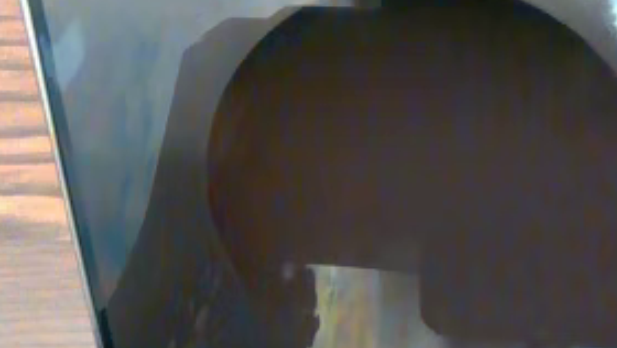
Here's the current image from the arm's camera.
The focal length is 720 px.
Prompt: Depth to the surface at <142, 131>, please. Answer in metres. Answer in JSON.
Response: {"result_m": 0.078}

Prompt: please estimate depth for the surface at <470, 340>
Answer in metres. Answer in JSON.
Response: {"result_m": 0.080}

Prompt: What's the distance to the surface at <179, 5> from the camera position (metres)? Answer in JSON.
Response: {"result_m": 0.072}

Prompt: what is distance of the surface at <219, 313> to the camera
Answer in metres. Answer in JSON.
Response: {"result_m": 0.085}

Prompt: What's the depth of the surface at <272, 269> in this frame (metres)? Answer in JSON.
Response: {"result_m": 0.081}

Prompt: Work out how far the surface at <153, 60> is from the camera's viewpoint. Answer in metres. Answer in JSON.
Response: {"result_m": 0.074}

Prompt: What distance is the surface at <463, 58> from the camera at (metres)? Answer in JSON.
Response: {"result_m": 0.069}

